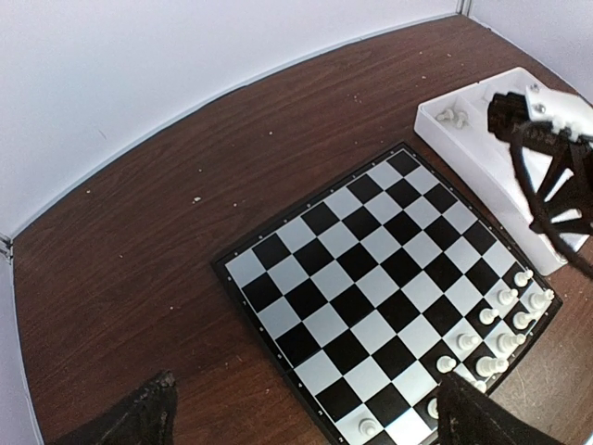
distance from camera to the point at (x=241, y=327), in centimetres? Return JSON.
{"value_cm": 30.5}

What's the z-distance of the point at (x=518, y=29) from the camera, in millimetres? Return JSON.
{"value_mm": 523}

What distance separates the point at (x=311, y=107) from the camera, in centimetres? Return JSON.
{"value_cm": 44.2}

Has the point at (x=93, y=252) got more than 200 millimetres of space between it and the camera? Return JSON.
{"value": true}

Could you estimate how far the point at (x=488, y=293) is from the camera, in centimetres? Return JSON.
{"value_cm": 27.7}

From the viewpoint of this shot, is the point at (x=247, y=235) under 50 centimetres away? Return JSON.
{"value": true}

